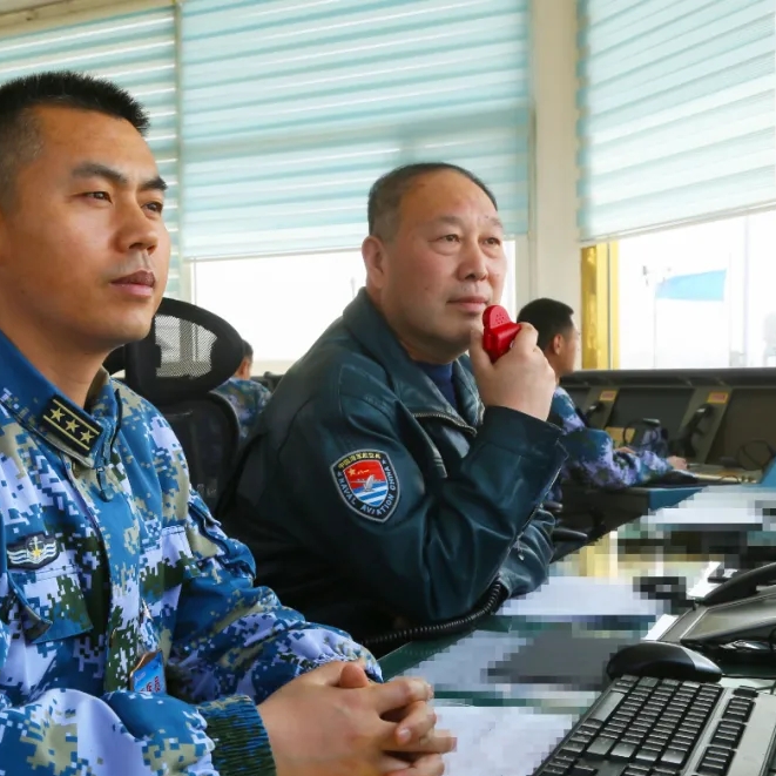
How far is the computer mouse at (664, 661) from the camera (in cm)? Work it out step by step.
Edges: (605, 668), (721, 671)
True size: about 11.6 cm
Size in pixels = sqrt((721 - 605)^2 + (671 - 668)^2) = 116 px
Focal length: about 1080 px
Distance from the camera = focal length * true size / size in pixels = 1080 * 11.6 / 116 = 108.0 cm
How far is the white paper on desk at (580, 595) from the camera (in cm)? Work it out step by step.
Edges: (502, 604), (663, 604)
True size: about 22.2 cm
Size in pixels = 663 - 502 = 161 px
Distance from the camera = focal length * true size / size in pixels = 1080 * 22.2 / 161 = 148.9 cm
